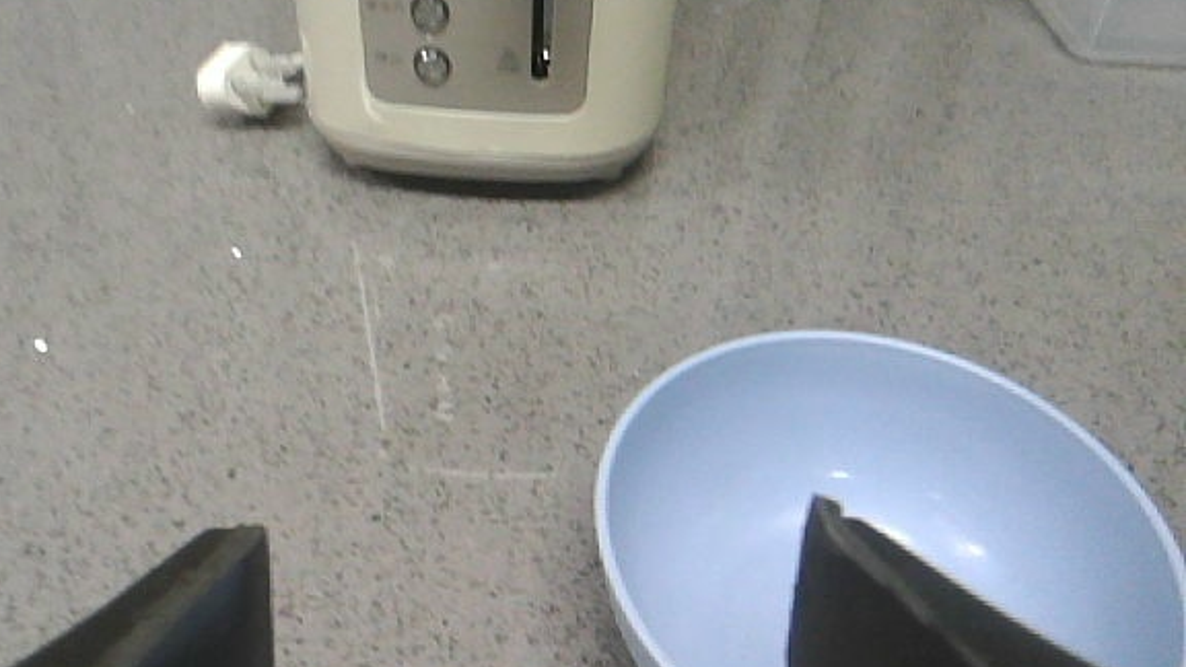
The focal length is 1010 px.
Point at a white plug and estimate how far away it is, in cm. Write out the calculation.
Position in the image: (246, 79)
Endpoints: (244, 113), (258, 47)
Apparent size = sqrt((258 - 244)^2 + (113 - 47)^2) = 67 px
True size: about 3.0 cm
Distance = focal length * true size / apparent size = 1010 * 3.0 / 67 = 45.2 cm
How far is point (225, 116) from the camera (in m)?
0.46
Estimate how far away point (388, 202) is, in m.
0.42
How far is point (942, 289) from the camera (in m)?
0.39
